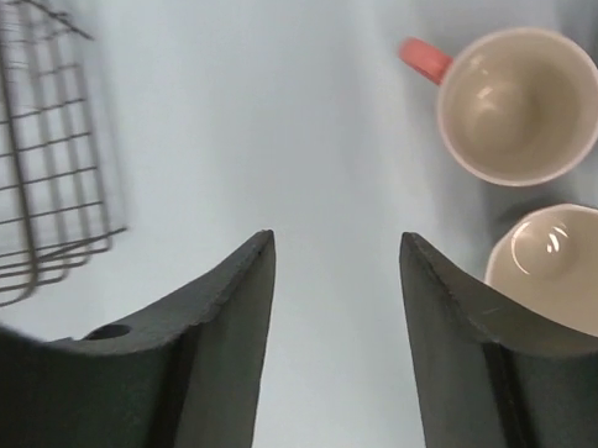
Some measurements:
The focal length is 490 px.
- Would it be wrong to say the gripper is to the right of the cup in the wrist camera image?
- yes
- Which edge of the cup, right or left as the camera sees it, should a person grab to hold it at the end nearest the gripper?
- left
